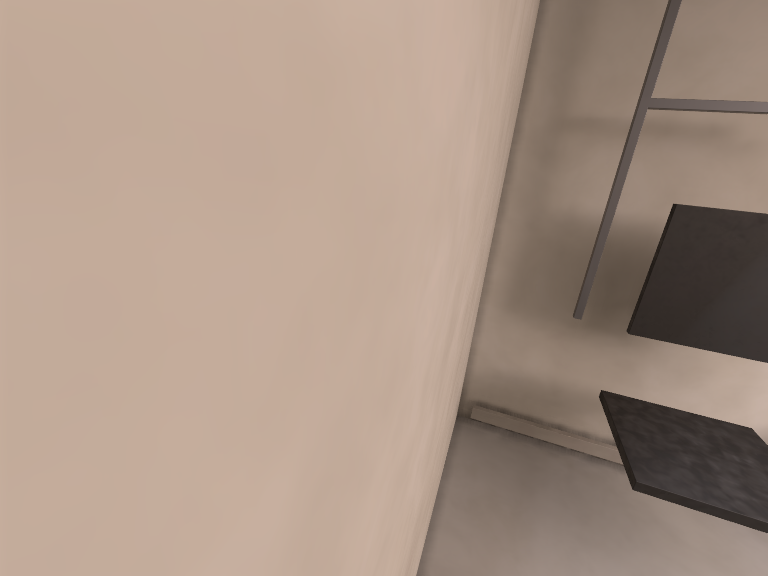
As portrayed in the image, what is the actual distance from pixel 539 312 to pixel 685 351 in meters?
0.61

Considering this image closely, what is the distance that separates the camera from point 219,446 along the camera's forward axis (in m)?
0.08

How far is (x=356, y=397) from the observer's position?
174 mm

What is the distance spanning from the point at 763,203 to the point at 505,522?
5.144ft

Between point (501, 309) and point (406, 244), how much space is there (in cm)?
165.0

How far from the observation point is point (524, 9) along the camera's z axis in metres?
0.70

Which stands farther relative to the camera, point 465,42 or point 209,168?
point 465,42

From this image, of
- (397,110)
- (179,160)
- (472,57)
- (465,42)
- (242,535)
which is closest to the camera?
(179,160)

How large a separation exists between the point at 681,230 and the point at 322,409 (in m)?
1.46

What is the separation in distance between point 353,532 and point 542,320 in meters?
1.67

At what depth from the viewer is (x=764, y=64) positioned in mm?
1190

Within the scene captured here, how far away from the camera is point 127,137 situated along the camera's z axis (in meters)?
0.05

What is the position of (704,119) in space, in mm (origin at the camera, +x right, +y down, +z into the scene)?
(1176, -618, 1282)

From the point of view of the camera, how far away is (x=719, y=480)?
1042mm

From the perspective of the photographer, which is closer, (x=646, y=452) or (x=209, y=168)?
(x=209, y=168)

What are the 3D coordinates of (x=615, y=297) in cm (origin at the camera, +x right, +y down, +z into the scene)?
(103.0, 4.2, 155.5)

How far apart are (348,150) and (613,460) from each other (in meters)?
2.16

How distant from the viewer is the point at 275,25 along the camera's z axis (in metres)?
0.07

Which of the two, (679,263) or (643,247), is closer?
(679,263)

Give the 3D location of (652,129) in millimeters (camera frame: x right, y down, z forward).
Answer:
(1031, -608, 1341)

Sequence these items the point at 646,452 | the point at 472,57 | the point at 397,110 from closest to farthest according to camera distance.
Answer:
the point at 397,110 < the point at 472,57 < the point at 646,452

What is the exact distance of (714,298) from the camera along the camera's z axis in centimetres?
118.7

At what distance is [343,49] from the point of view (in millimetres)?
98
